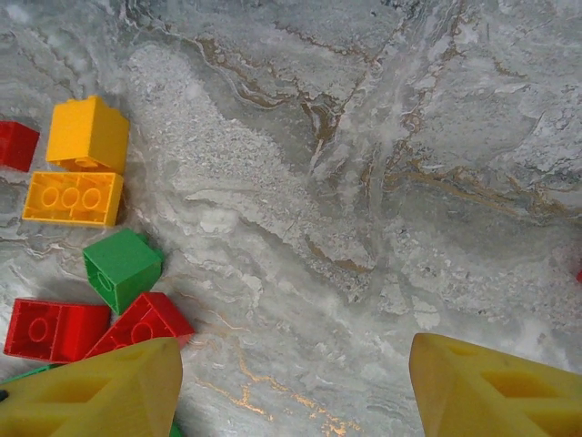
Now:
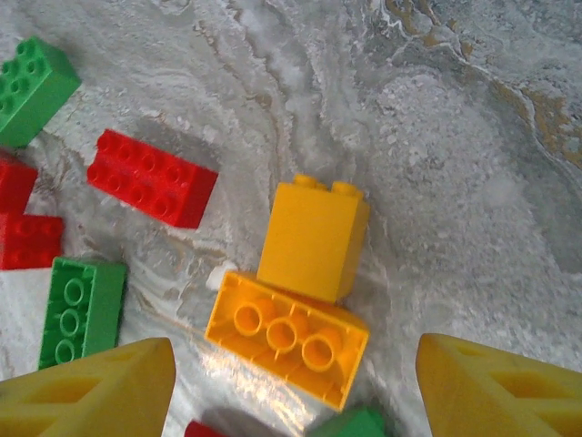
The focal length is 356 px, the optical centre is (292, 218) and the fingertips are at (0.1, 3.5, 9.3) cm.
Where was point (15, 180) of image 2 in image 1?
out of view
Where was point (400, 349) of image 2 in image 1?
[155, 195]
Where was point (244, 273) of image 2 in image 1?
[45, 170]
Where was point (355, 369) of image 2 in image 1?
[110, 196]
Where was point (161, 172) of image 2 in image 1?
out of view
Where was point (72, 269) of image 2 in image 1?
out of view
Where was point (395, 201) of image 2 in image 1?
[142, 114]
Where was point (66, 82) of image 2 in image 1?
out of view
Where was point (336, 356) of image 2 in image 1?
[101, 196]
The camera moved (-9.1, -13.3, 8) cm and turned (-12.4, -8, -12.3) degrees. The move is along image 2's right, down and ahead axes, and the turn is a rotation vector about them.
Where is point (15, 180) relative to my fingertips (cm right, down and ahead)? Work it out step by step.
Match in image 1: out of view, so can't triangulate
Estimated depth ≈ 21.9 cm
Right of the camera ≈ -17.3 cm
Down from the camera ≈ -2.4 cm
From the fingertips = (right, down, depth) - fingertips = (-17.3, -2.4, 21.9) - (0.1, 3.5, 9.3) = (-17.4, -5.9, 12.6) cm
Would closing now pinch that exact spot? no
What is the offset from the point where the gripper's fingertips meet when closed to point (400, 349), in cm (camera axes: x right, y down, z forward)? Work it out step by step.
Match in image 1: (155, 195)
Lens distortion: small
Corrected for the turn = (155, 195) rotated by (12.4, 8, 12.3) degrees = (221, 94)
Shift in y = 94 - 349 = -255 px
Pixels from centre = 94 - 218 = -124 px
Depth = (focal length * move down - pixels from centre * move ahead) / shift = (356 * (-13.3) - (-124) * 8) / (-255) = (-4734.8 - (-992)) / (-255) = -3742.8 / (-255) = 14.7 cm
Right of the camera = (x - centre x) * depth / focal length = (400 - 292) * 14.7 / 356 = 4.5 cm
Down from the camera = (y - centre y) * depth / focal length = (349 - 218) * 14.7 / 356 = 5.4 cm
From the fingertips = (right, down, depth) - fingertips = (4.5, 5.4, 14.7) - (0.1, 3.5, 9.3) = (4.4, 1.9, 5.4) cm
Would closing now pinch that exact spot? no
